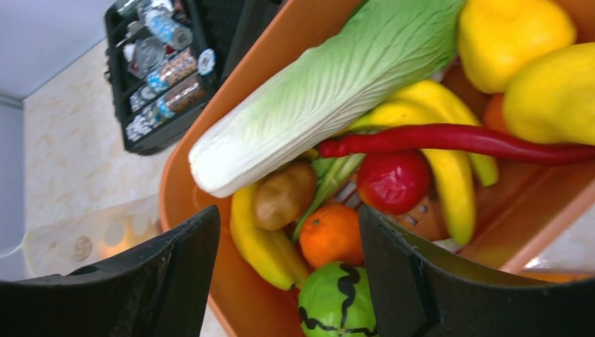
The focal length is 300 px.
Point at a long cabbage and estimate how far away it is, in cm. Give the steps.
Location: (330, 91)
Endpoints: (306, 50), (349, 123)
Span in the image = sqrt((349 - 306)^2 + (123 - 50)^2) = 85 px
Physical span ≈ 7.6 cm
Distance from the camera = focal length * physical span / span in the image = 300 * 7.6 / 85 = 26.8 cm
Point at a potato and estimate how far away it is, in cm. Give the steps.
Location: (284, 196)
Endpoints: (255, 213), (316, 178)
Span in the image = sqrt((316 - 255)^2 + (213 - 178)^2) = 70 px
Physical span ≈ 7.9 cm
Distance from the camera = focal length * physical span / span in the image = 300 * 7.9 / 70 = 33.9 cm
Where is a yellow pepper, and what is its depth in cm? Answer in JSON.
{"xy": [512, 31], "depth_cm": 23.1}
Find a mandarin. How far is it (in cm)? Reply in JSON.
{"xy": [331, 235], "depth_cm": 30.6}
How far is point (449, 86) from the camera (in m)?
0.323
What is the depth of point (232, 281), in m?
0.294
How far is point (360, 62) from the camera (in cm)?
25.0
